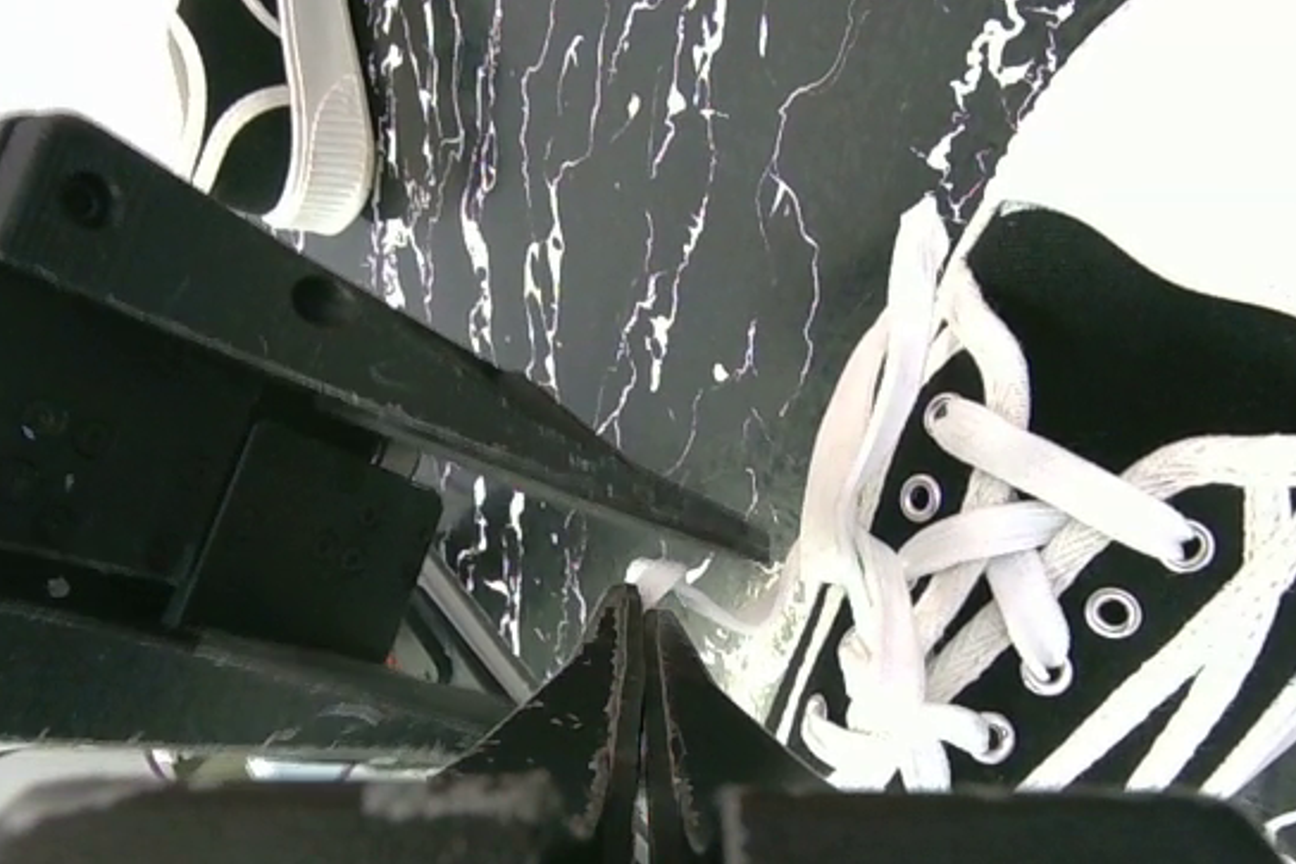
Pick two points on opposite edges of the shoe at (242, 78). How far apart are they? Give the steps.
Physical span: about 7.9 cm
Opposite edges: (179, 85), (359, 67)
Apparent span = sqrt((359 - 179)^2 + (85 - 67)^2) = 181 px
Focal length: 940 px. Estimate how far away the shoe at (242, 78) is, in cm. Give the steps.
Depth = focal length * physical span / apparent span = 940 * 7.9 / 181 = 41.0 cm
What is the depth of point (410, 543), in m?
0.186
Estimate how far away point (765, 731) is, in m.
0.090
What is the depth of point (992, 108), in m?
0.204
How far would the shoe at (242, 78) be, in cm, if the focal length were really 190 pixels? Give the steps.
Depth = focal length * physical span / apparent span = 190 * 7.9 / 181 = 8.3 cm
